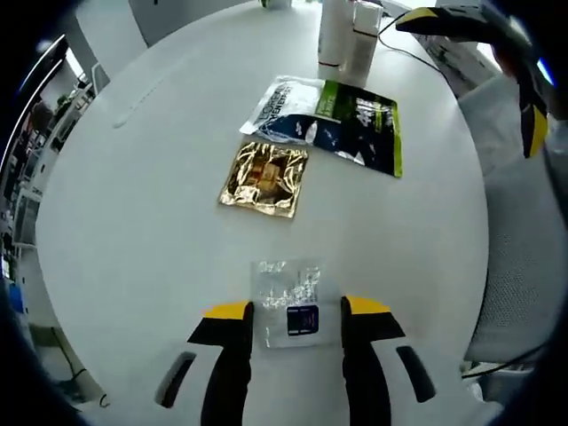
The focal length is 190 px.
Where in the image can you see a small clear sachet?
(288, 315)

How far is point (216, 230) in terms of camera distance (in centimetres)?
14.1

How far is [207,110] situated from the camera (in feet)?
0.62

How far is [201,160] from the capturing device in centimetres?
16.3

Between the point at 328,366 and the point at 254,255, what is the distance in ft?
0.35

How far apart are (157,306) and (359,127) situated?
0.840 ft

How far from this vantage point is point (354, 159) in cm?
15.7

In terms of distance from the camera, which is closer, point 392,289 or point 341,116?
point 392,289

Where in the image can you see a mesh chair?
(524, 266)

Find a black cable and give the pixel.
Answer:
[417, 58]

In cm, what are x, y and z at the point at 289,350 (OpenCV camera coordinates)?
(0.1, 10.0, 11.1)

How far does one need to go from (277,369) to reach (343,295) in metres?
0.08

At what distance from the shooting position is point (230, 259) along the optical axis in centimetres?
13.4

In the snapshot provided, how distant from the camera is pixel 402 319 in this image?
11.3 centimetres

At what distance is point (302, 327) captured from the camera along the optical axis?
116 mm

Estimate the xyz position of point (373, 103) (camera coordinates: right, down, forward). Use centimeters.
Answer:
(10.0, -13.0, 18.0)

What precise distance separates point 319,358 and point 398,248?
0.347 feet

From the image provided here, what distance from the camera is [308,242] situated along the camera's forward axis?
0.14 meters

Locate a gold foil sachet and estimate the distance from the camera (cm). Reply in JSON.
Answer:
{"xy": [264, 177], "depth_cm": 15.4}

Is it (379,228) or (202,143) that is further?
(202,143)

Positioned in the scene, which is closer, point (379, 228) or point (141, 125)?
point (379, 228)

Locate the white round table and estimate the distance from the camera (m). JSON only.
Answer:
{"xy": [142, 222], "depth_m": 0.145}
